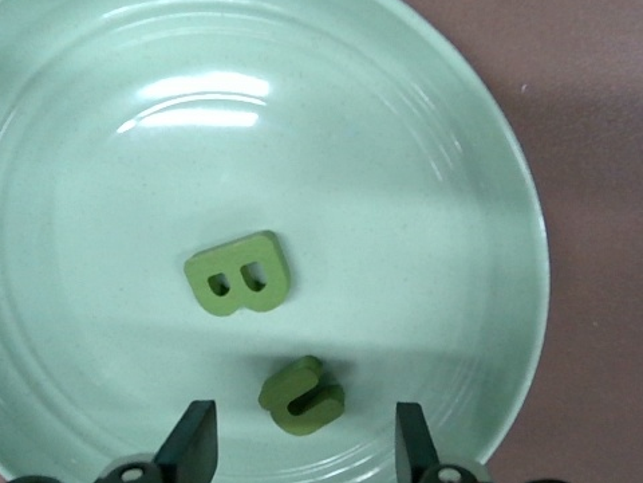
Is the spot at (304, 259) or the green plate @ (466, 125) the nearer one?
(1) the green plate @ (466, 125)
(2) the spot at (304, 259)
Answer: 1
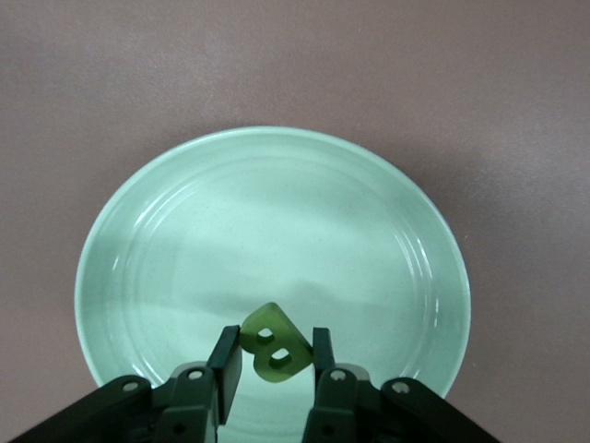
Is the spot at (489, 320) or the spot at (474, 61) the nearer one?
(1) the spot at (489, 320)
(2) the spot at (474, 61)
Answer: 2
